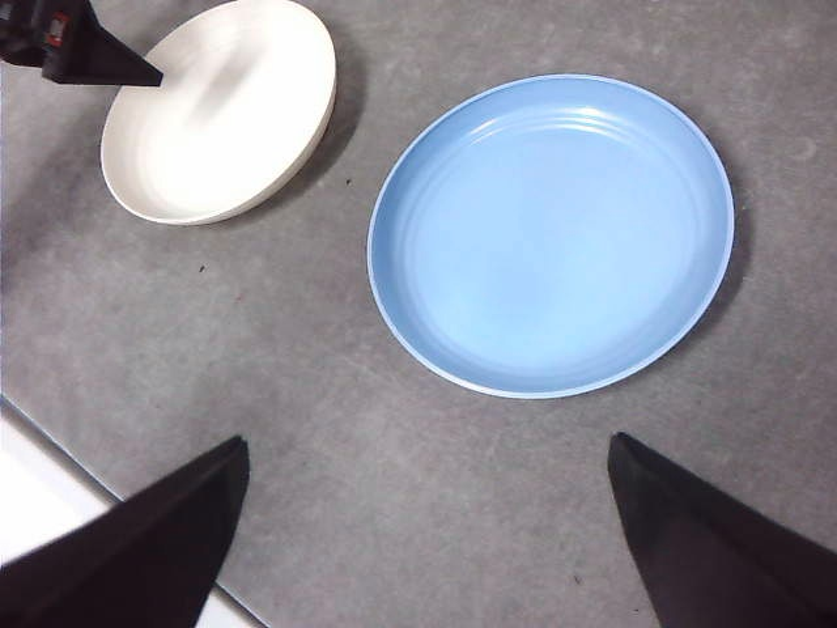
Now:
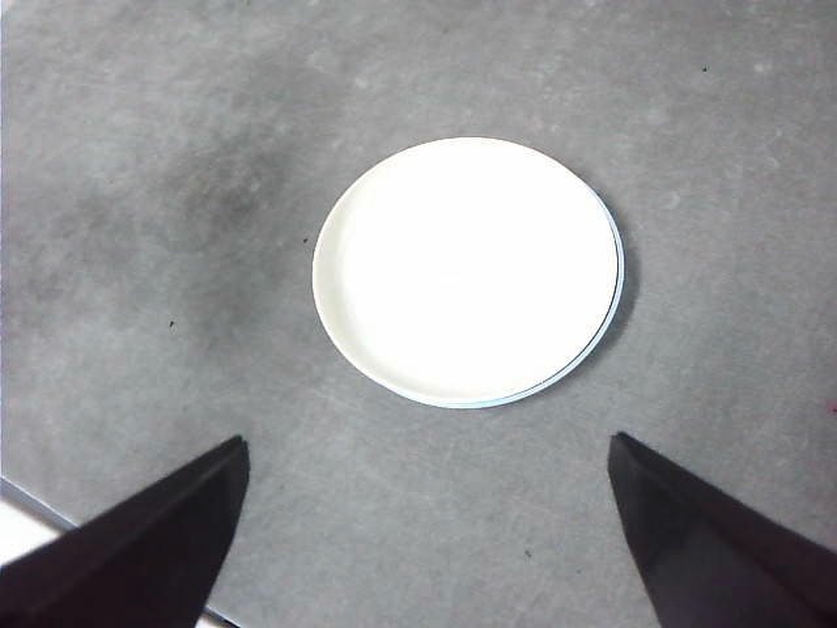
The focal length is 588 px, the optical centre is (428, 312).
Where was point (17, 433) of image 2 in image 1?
[46, 375]
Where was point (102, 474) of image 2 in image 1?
[124, 427]
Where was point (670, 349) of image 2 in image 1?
[784, 346]
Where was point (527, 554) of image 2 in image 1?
[576, 579]
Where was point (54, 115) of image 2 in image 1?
hidden
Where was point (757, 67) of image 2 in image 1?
out of view
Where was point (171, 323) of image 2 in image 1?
[202, 268]
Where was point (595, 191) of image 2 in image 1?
[704, 134]
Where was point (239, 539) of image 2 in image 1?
[256, 516]
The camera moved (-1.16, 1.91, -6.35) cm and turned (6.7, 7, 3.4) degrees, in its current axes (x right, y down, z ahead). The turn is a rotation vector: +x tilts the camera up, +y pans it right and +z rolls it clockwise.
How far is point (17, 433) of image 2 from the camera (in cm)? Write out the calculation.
Match in image 1: (46, 375)
Lens distortion: small
Corrected for the turn = (46, 375) rotated by (-6.7, -7, -3.4) degrees = (-69, 483)
Parallax in x = -69 − 17 = -86 px
Pixels from centre = -69 − 428 = -497 px
Depth = (focal length × move right − pixels from centre × move ahead) ÷ parallax = (588 × (-1.16) − (-497) × (-6.35)) ÷ (-86) = (-682.08 − 3155.95) ÷ (-86) = -3838.03 ÷ (-86) = 44.6 cm
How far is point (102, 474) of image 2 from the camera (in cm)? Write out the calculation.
Match in image 1: (124, 427)
Lens distortion: small
Corrected for the turn = (124, 427) rotated by (-6.7, -7, -3.4) degrees = (24, 535)
Parallax in x = 24 − 102 = -78 px
Pixels from centre = 24 − 428 = -404 px
Depth = (focal length × move right − pixels from centre × move ahead) ÷ parallax = (588 × (-1.16) − (-404) × (-6.35)) ÷ (-78) = (-682.08 − 2565.4) ÷ (-78) = -3247.48 ÷ (-78) = 41.6 cm
